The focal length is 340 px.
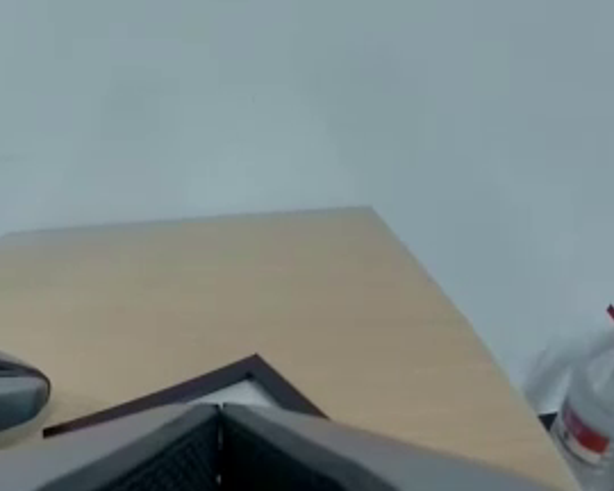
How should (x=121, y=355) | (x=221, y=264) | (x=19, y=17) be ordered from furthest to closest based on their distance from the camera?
(x=19, y=17) > (x=221, y=264) > (x=121, y=355)

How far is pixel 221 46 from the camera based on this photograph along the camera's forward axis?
615 millimetres

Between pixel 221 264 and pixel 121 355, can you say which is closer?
pixel 121 355

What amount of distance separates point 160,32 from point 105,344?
2.101 ft

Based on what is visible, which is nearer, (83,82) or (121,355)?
(121,355)

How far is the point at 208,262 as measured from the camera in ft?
1.480

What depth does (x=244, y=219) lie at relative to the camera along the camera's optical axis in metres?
0.666

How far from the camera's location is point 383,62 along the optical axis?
0.634 metres

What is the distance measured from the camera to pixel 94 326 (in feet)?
0.978

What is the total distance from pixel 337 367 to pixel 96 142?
72.1 centimetres

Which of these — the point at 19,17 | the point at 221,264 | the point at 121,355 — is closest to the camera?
the point at 121,355

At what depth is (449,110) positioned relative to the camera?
665 millimetres

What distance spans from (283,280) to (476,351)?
0.210 metres

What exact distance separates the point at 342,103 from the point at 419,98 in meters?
0.153

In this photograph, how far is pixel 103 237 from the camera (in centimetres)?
59.3

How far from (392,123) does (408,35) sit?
0.177 meters

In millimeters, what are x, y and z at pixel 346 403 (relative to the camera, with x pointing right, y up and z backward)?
(29, -103, -221)

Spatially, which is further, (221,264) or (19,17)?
(19,17)

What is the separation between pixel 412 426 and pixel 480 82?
682 millimetres

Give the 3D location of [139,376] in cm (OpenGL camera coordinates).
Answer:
(-12.5, -10.4, -23.5)

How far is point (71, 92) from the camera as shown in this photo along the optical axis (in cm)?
62.4

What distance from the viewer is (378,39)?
62.0cm

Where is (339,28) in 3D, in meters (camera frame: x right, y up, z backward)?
(0.079, 0.416, -0.611)
